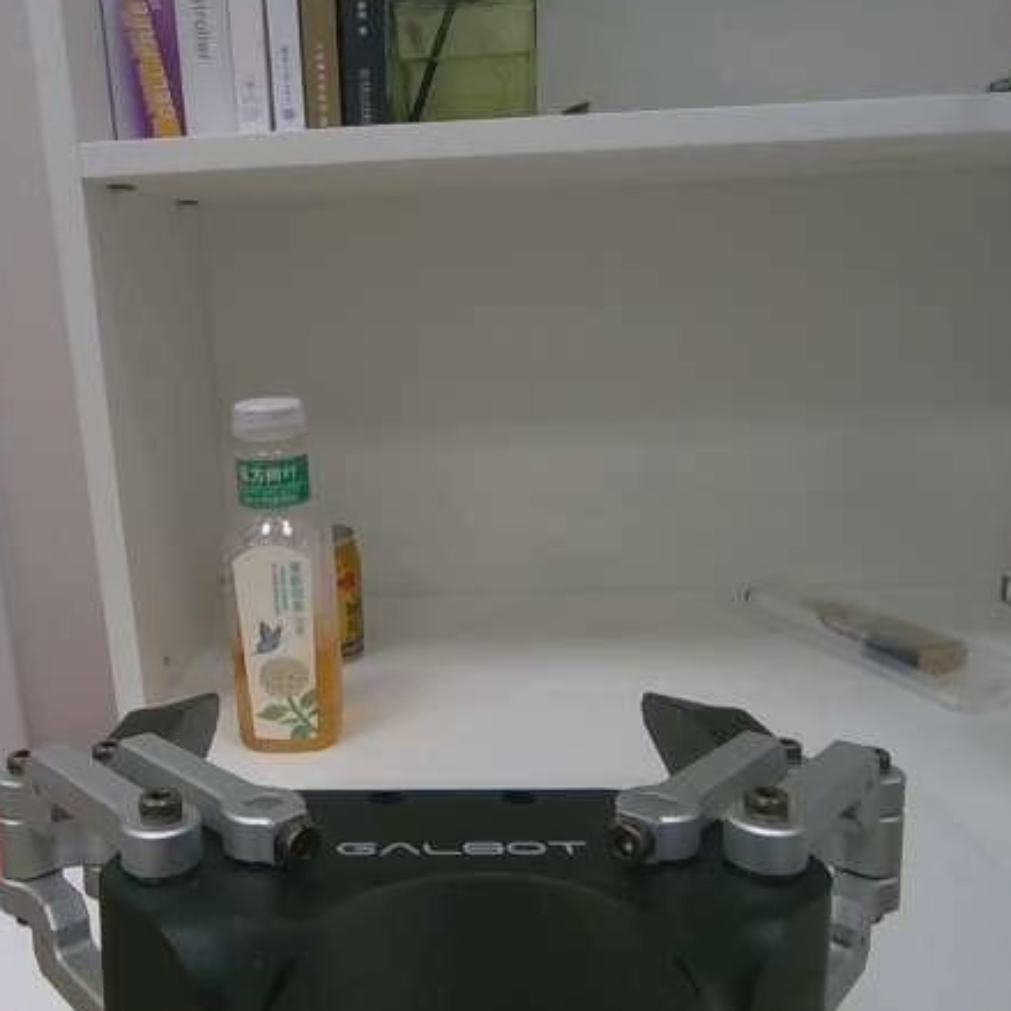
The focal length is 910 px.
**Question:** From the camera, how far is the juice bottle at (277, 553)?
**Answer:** 0.497 m

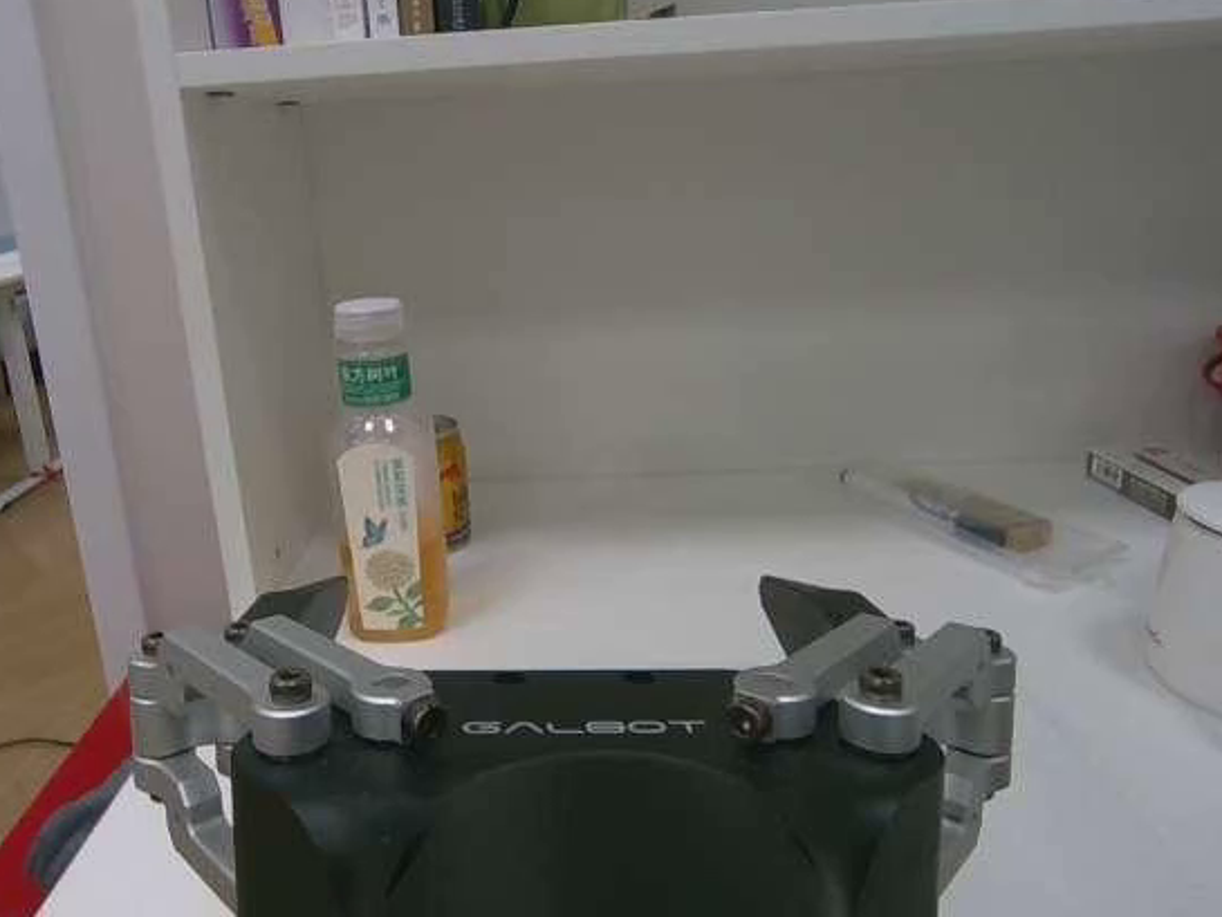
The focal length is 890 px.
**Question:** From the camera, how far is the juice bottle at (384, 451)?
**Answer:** 0.497 m

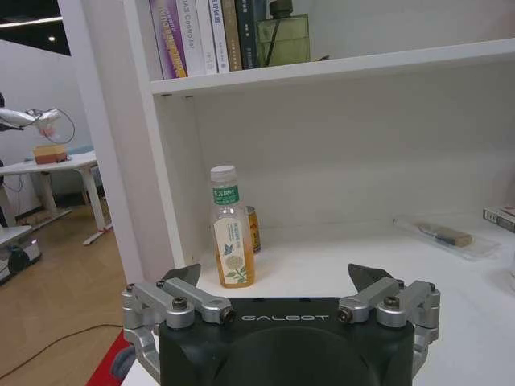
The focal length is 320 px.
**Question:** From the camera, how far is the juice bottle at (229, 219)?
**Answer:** 0.500 m

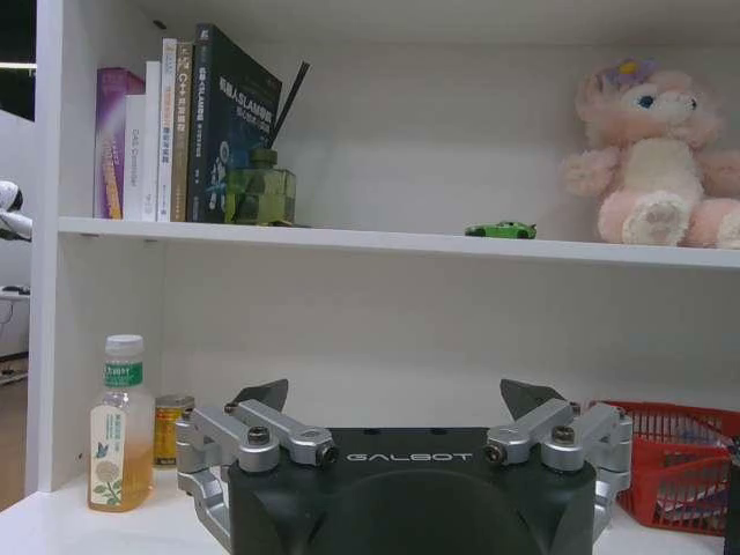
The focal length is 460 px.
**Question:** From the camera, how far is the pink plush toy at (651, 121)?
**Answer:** 0.587 m

